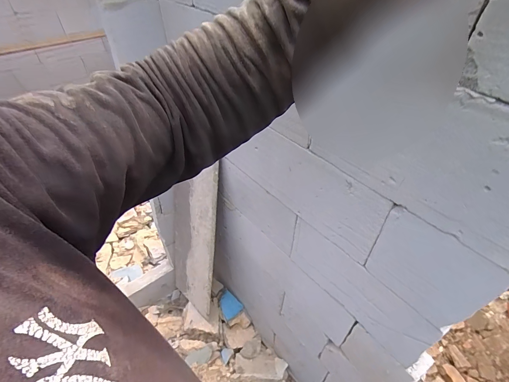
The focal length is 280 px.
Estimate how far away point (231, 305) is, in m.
1.48
